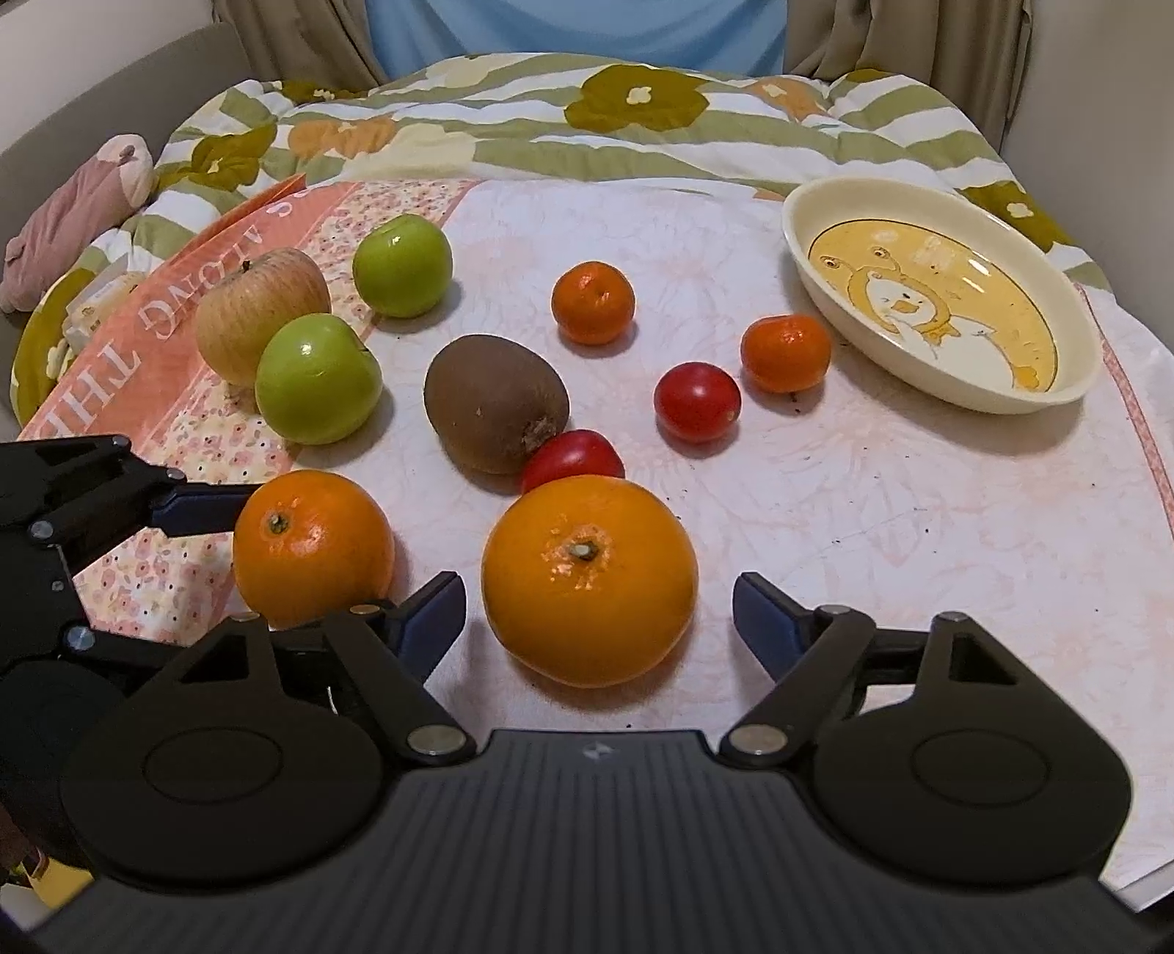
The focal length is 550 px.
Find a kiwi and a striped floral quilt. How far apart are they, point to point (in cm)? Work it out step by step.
Kiwi: at (496, 402), depth: about 18.9 cm
Striped floral quilt: at (588, 125), depth: about 80.9 cm
Gap in the image plane: about 54.0 cm
Depth gap = 80.9 - 18.9 = 62.0 cm
Total distance = sqrt(gap in the image plane^2 + depth gap^2) = sqrt(54.0^2 + 62.0^2) = 82.2 cm
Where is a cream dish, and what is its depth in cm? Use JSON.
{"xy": [947, 371], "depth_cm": 18.5}
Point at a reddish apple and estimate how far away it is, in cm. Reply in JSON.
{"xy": [257, 309], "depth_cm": 20.5}
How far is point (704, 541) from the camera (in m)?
0.190
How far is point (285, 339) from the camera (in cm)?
19.6
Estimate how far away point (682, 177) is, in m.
0.697
